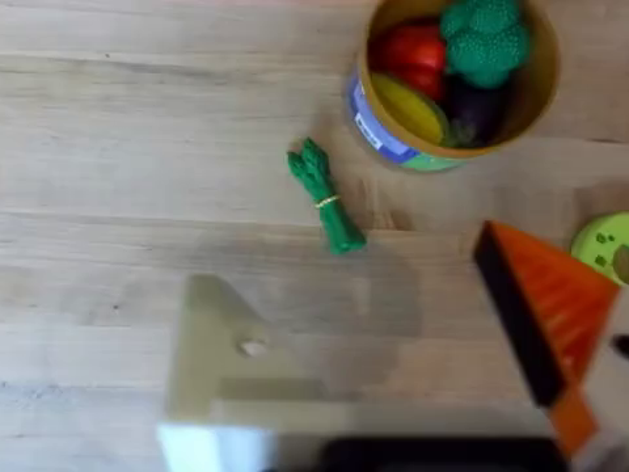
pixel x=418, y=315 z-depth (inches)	16.6
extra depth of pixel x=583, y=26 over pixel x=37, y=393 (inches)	5.8
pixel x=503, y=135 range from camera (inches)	15.8
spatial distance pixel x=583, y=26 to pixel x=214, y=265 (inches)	17.4
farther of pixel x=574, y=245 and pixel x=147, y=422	pixel x=574, y=245
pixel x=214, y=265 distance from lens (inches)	16.2
